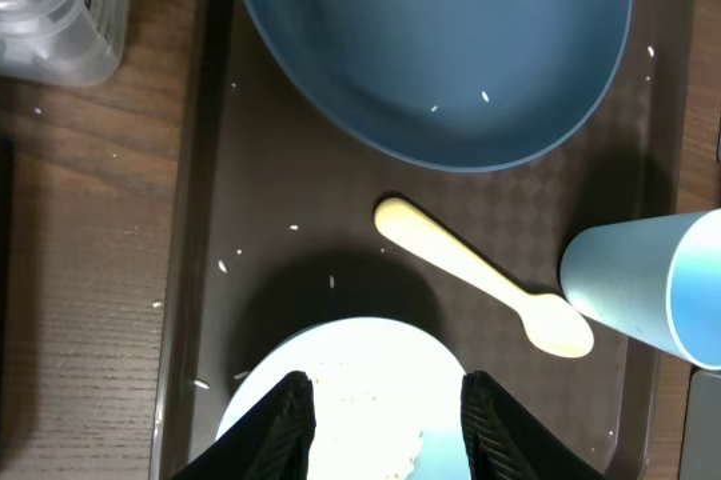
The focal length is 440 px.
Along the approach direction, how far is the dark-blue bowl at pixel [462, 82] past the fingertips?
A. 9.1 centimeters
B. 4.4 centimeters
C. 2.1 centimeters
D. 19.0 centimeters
D
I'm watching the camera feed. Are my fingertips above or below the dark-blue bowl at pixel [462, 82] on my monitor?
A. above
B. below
B
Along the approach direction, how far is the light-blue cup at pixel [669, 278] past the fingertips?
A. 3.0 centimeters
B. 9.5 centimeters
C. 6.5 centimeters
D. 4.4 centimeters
B
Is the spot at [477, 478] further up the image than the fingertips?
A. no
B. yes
A
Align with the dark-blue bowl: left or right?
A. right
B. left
A
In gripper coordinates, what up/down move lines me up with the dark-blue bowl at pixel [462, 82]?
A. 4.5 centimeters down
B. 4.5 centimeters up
B
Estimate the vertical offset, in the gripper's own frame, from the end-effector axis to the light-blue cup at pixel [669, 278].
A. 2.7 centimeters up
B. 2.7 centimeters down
B
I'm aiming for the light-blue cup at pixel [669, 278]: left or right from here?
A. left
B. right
B
